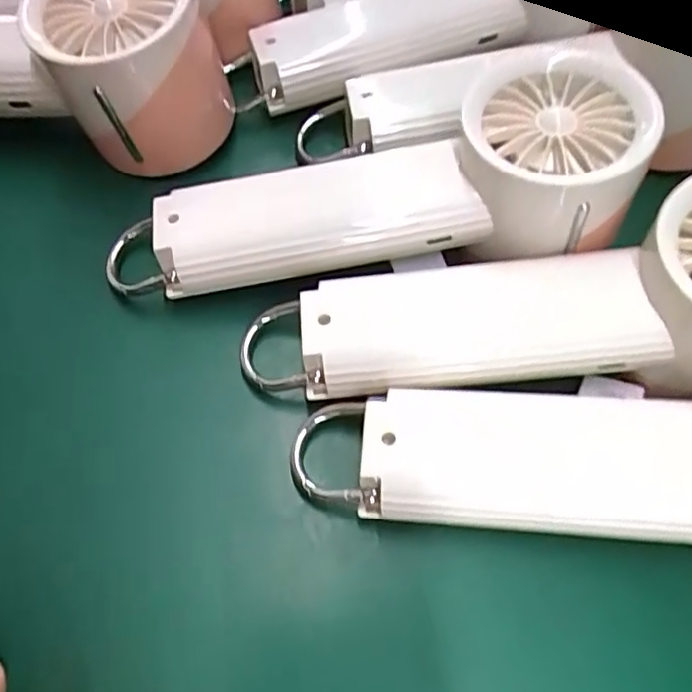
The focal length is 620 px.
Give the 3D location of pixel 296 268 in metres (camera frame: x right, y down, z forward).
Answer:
(-0.017, -0.027, 0.219)

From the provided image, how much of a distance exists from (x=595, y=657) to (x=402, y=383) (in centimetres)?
11.3

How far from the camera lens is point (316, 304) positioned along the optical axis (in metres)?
0.204

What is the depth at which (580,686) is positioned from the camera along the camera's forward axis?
209 millimetres

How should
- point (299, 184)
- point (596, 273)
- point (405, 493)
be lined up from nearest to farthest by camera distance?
point (405, 493) → point (596, 273) → point (299, 184)

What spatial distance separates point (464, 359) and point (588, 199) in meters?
0.063

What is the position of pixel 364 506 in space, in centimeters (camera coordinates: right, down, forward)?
(0.6, 5.0, 19.3)

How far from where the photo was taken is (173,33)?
20.4cm

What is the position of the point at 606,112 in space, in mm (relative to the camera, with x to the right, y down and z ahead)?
(86, -77, 203)

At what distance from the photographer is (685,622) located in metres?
0.199

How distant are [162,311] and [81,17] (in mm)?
109

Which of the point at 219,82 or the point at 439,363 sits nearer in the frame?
the point at 439,363

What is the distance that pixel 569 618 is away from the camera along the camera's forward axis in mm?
207

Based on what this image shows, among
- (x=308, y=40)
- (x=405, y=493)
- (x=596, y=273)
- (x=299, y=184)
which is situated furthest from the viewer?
(x=308, y=40)

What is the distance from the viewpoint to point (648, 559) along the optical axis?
197 mm

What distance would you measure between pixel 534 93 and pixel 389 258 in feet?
0.252

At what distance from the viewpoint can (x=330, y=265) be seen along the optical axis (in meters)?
0.221

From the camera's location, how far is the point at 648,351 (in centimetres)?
19.1

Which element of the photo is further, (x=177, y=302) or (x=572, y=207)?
(x=177, y=302)

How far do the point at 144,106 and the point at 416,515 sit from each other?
171 mm

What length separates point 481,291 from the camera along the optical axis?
206mm

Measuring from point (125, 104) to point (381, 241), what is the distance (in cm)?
10.6

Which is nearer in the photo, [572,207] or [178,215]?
[572,207]
